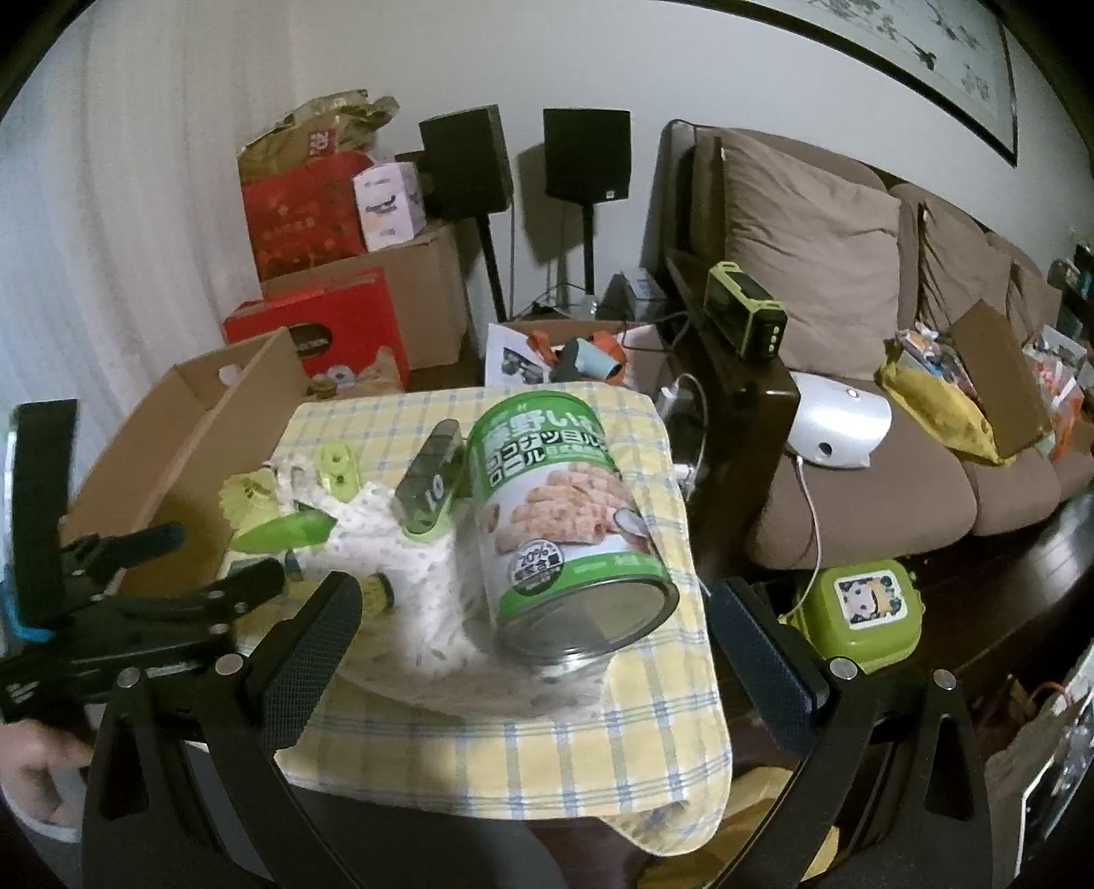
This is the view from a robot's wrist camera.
In this photo, of the green-labelled tin can and the cardboard box at (423, 273), the one closer to the camera is the green-labelled tin can.
The real-world width of the green-labelled tin can is close to 9cm.
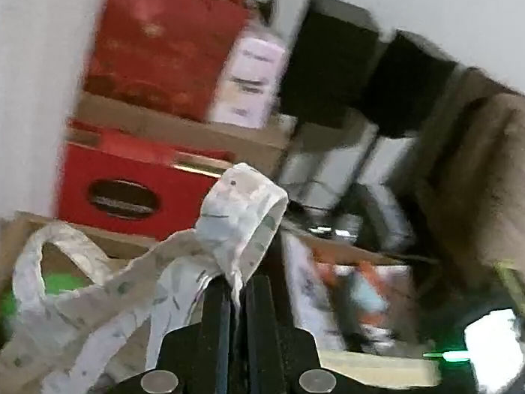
The real-world width of the box at (249, 79) is close to 10cm.
